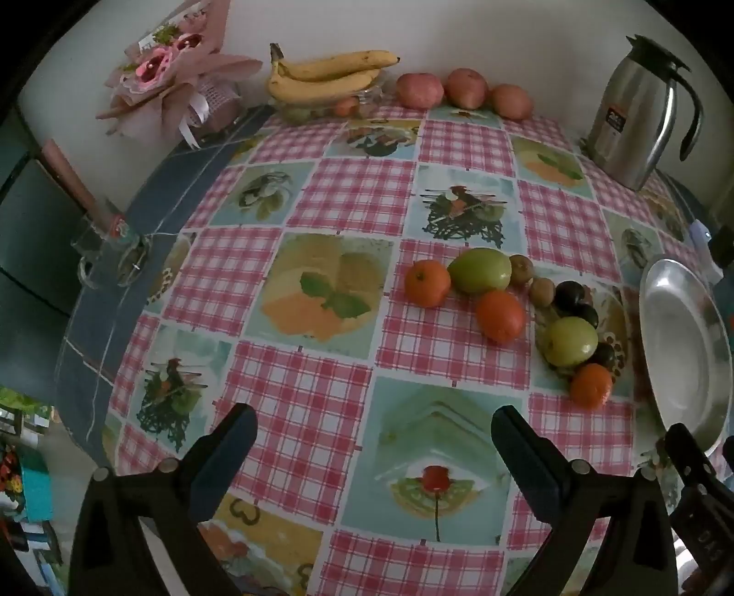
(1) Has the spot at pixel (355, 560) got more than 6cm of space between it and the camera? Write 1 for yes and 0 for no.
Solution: 1
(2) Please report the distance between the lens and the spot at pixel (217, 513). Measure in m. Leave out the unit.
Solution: 0.166
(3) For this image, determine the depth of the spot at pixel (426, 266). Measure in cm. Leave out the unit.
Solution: 20.3
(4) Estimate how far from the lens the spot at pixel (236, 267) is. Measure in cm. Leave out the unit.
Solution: 26.1
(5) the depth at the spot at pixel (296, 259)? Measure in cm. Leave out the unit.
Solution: 25.4
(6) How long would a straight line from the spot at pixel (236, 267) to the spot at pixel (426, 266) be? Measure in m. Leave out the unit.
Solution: 0.187
